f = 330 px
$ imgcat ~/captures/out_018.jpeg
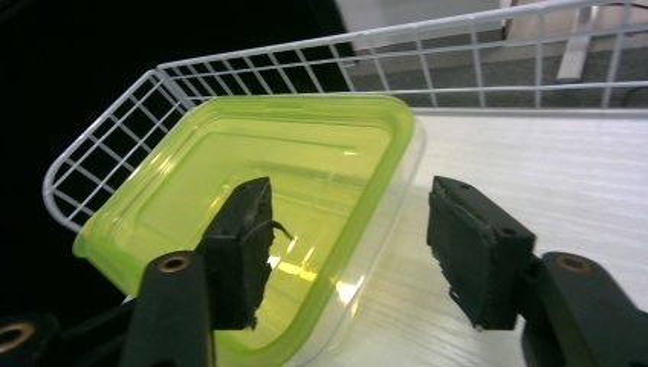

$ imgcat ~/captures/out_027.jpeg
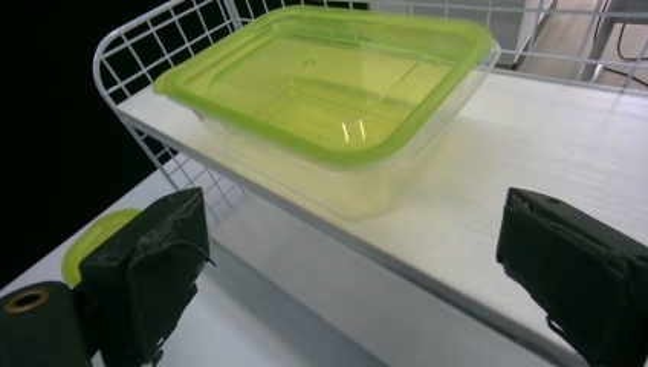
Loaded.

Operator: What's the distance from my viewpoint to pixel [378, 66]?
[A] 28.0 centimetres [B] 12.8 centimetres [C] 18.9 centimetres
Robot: C
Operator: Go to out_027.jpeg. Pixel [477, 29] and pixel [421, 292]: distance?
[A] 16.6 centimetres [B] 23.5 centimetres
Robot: B
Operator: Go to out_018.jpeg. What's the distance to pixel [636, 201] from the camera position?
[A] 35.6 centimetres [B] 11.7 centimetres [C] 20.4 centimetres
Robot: B
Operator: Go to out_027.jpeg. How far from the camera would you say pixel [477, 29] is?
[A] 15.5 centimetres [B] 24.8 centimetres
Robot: A
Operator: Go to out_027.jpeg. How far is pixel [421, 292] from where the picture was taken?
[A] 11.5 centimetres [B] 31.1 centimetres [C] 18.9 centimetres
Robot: B
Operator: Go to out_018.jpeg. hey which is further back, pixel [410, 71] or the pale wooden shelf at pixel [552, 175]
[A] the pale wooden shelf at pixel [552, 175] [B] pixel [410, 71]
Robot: B
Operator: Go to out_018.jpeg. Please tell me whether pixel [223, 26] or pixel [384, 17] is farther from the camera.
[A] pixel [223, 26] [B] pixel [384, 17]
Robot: B
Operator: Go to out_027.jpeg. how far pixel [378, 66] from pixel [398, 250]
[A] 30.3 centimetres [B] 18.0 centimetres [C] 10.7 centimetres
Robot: C
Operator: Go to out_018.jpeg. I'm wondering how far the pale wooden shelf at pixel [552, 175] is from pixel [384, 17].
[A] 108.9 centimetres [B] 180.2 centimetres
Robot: B
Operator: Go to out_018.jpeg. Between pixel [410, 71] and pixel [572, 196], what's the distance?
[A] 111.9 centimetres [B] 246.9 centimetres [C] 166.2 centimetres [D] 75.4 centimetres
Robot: C
